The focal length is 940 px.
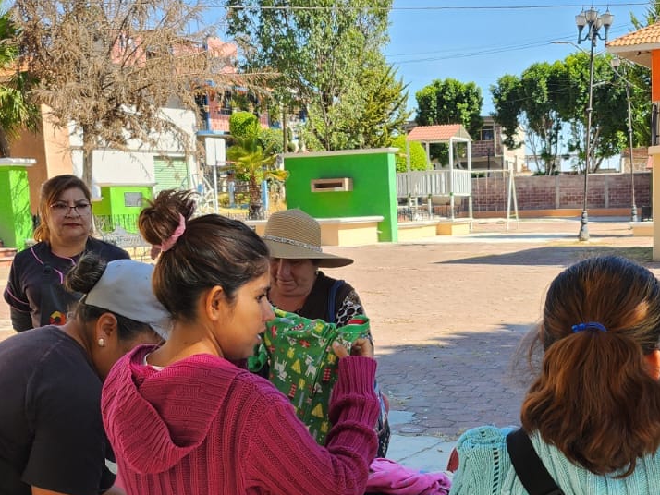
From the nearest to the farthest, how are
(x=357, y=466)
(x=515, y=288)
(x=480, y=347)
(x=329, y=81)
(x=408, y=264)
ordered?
(x=357, y=466), (x=480, y=347), (x=515, y=288), (x=408, y=264), (x=329, y=81)

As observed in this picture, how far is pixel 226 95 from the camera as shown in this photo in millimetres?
34440

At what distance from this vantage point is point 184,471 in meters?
1.77

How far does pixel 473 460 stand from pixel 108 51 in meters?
26.5

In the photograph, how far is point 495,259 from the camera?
2193 centimetres

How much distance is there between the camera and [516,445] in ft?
5.25

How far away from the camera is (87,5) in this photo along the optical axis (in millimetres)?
26517

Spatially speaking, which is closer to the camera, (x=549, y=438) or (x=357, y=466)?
(x=549, y=438)

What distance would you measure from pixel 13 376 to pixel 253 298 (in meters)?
0.54

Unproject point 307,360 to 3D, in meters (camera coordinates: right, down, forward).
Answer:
(-0.05, 0.27, 2.22)

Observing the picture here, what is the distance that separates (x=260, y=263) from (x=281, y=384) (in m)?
0.46

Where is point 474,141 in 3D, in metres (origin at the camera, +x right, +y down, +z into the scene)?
(9.76, -7.08, 63.12)

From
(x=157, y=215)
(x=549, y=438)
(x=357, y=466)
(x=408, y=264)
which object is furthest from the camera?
(x=408, y=264)

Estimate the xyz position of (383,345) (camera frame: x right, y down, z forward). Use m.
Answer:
(0.63, 1.16, 10.98)

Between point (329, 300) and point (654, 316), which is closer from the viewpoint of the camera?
point (654, 316)

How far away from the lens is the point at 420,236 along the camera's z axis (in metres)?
31.1

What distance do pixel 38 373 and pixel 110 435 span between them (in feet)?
0.76

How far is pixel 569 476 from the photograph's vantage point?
1542mm

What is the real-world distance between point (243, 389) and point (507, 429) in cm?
49

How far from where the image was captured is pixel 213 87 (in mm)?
28681

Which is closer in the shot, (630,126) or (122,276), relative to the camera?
(122,276)

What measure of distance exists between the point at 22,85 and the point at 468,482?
26485mm

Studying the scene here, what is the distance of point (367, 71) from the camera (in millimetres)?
41308
